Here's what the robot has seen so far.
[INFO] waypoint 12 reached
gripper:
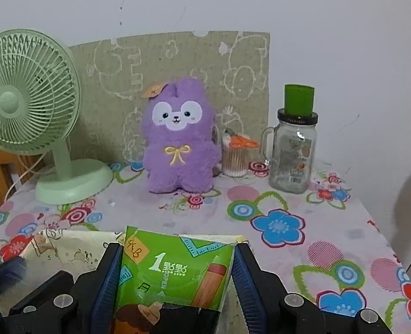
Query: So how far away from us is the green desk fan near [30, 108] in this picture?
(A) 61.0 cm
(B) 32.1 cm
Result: B
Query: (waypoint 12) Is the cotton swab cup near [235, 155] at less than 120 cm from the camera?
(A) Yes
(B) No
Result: A
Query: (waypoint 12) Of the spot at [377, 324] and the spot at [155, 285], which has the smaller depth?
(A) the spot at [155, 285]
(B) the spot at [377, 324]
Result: B
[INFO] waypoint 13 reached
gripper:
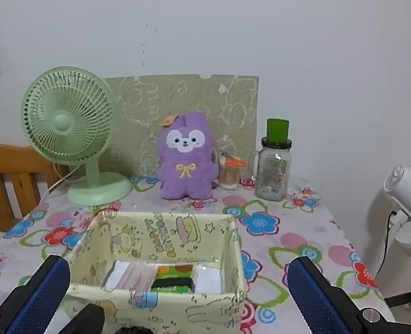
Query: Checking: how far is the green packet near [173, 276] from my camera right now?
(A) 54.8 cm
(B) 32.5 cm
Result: B
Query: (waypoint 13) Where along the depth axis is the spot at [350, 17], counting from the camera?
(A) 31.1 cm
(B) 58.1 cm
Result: B
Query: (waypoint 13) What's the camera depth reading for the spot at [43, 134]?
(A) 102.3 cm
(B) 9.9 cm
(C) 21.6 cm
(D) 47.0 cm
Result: D
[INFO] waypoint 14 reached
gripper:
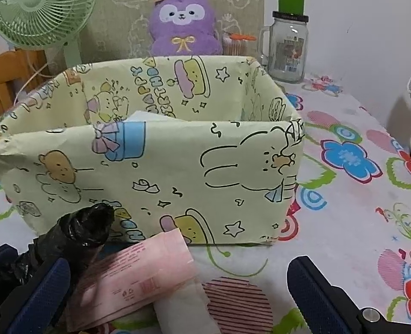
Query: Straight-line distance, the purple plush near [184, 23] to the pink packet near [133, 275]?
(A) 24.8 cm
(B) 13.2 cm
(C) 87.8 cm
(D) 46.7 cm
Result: D
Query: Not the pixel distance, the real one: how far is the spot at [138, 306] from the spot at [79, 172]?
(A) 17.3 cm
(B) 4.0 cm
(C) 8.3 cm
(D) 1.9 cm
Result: C
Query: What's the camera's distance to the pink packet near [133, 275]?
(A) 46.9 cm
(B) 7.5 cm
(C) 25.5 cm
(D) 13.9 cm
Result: D
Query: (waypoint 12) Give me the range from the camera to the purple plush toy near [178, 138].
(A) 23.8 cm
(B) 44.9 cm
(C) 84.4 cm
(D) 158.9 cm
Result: B
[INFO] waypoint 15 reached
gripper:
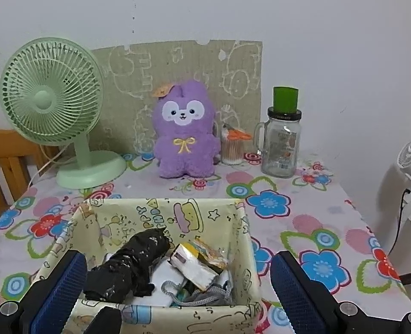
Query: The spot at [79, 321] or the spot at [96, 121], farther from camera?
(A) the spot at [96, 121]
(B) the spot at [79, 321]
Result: A
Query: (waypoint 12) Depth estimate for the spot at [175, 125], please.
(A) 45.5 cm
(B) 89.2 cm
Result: A
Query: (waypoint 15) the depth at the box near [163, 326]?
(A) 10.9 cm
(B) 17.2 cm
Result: B
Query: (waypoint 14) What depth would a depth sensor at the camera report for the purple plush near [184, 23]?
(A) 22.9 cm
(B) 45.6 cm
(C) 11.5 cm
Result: B
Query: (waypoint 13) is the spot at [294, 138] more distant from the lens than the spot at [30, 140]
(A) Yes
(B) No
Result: A
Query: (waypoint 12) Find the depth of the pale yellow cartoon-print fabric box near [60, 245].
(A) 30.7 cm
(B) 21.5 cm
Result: B
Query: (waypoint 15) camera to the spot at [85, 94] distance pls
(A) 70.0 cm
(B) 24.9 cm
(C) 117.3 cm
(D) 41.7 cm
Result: D
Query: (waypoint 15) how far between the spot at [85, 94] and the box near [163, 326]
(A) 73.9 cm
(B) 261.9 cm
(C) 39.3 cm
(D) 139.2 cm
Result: C
